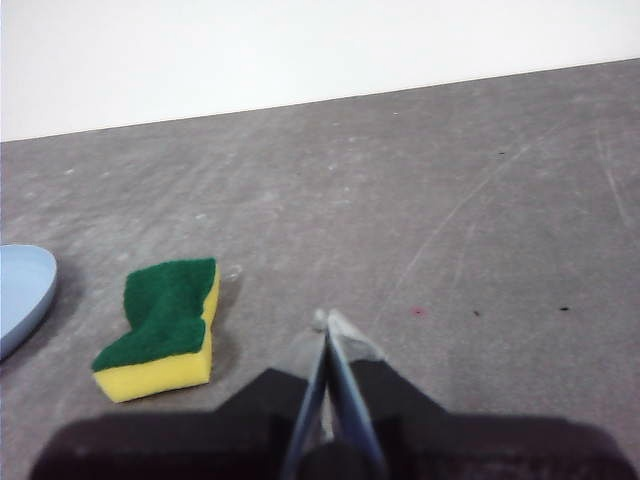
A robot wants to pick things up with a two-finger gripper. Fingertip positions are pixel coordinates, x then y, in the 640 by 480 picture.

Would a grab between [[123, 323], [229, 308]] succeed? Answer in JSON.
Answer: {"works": true}

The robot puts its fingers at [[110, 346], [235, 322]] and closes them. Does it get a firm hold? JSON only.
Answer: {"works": true}

